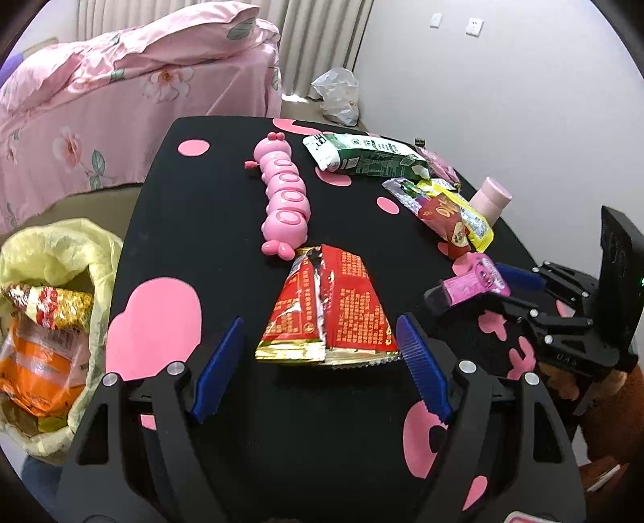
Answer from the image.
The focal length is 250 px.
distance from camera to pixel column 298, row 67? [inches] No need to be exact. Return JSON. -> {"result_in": 66}
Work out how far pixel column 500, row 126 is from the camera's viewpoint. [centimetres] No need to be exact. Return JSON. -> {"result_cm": 57}
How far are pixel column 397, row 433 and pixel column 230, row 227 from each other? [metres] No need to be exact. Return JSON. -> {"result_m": 0.18}
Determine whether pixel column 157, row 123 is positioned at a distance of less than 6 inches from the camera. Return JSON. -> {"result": false}
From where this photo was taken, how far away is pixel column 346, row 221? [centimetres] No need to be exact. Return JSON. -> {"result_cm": 22}
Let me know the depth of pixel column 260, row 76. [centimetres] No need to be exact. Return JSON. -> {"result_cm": 39}
